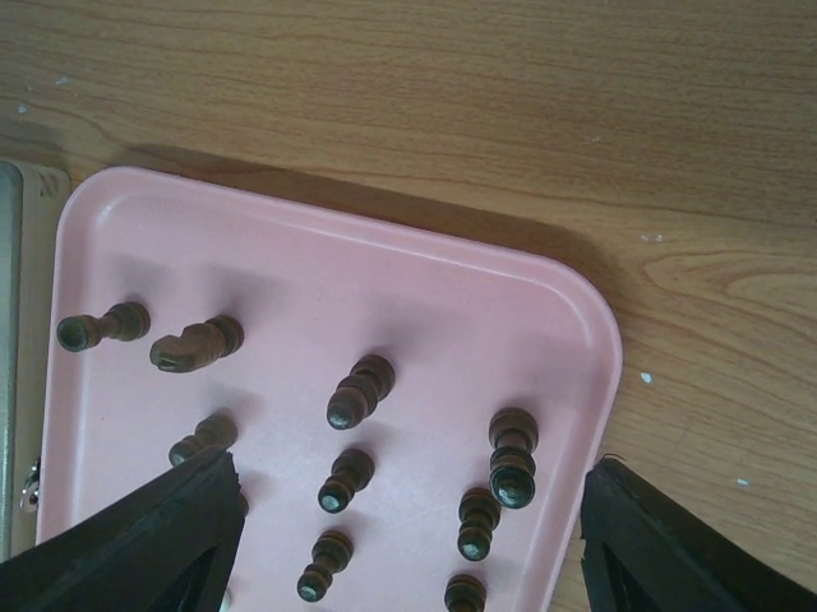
| gripper approach distance the pink tray @ [483, 328] (cm) | 8.7 |
| the pink tray @ [483, 328] lateral offset from the jaws (cm) | 2.4 right |
